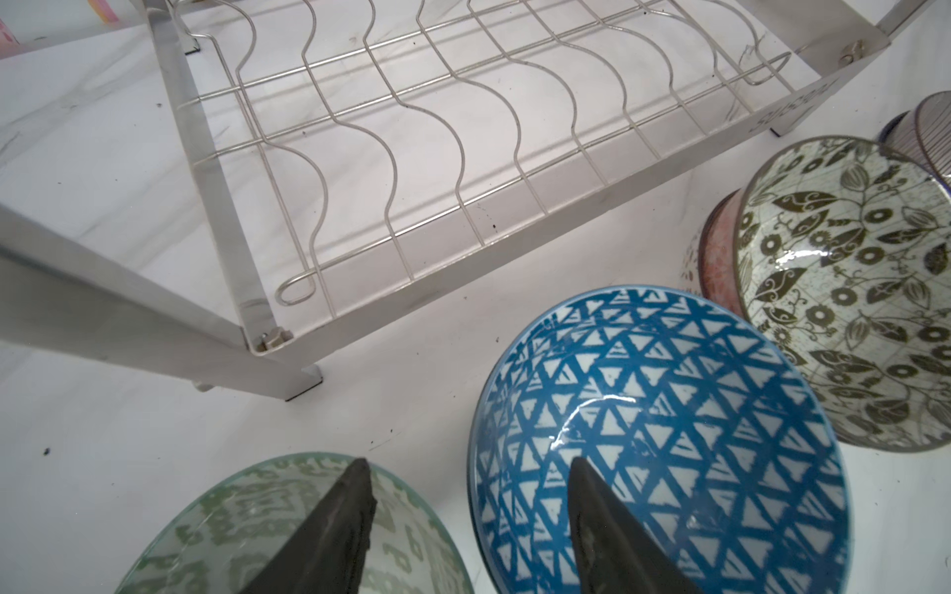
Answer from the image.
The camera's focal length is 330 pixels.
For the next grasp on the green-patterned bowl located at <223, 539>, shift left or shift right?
Should be left.
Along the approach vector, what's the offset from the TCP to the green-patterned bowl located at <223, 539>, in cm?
Approx. 1.3 centimeters.
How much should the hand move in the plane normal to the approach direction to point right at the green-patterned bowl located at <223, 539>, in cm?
Go 9.3 centimeters to the left and 4.9 centimeters down.
